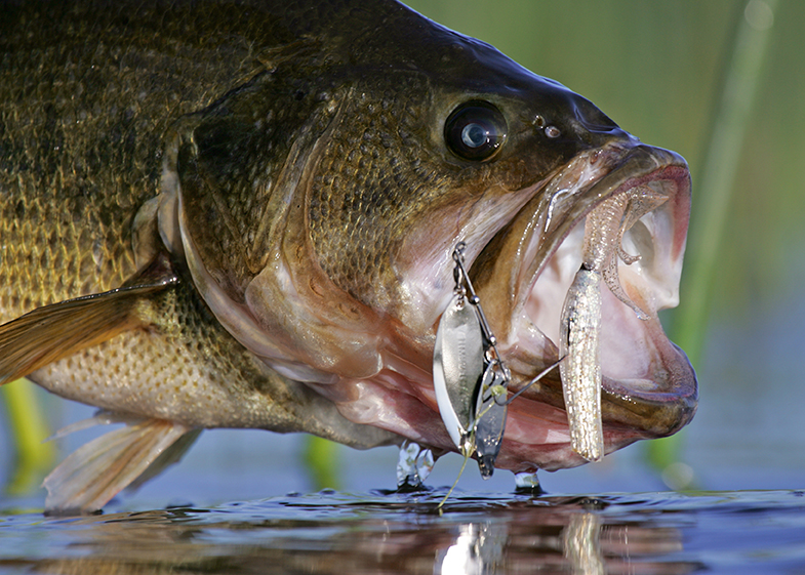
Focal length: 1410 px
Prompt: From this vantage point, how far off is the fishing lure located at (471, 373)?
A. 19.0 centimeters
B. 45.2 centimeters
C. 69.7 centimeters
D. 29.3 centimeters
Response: B

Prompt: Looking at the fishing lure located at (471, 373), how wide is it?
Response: 2.4 centimeters

